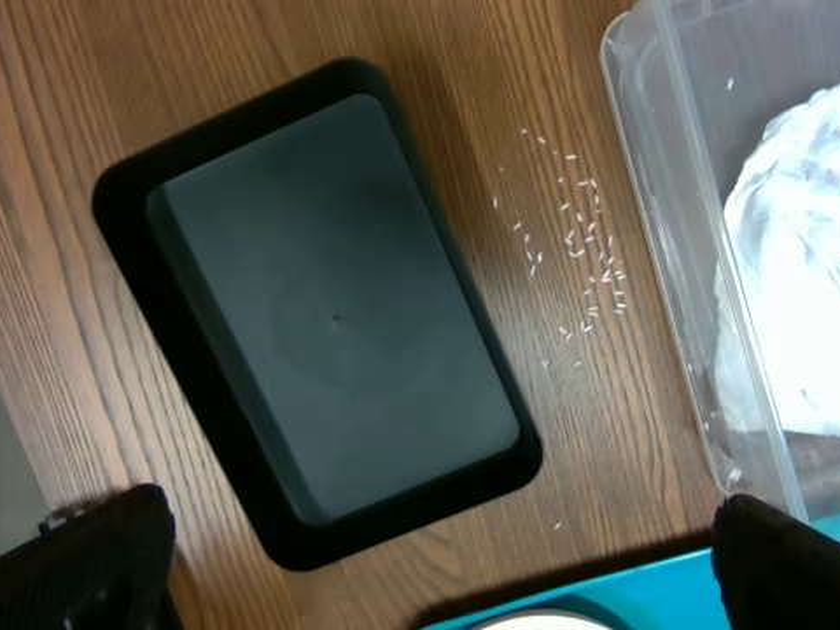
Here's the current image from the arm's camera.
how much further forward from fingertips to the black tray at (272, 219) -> ~28.3cm
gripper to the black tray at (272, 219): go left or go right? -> Left
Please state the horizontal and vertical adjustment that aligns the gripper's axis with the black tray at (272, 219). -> 11.2cm left; 3.2cm down
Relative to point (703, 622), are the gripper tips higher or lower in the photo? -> Higher
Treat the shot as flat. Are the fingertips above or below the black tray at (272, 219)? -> Below
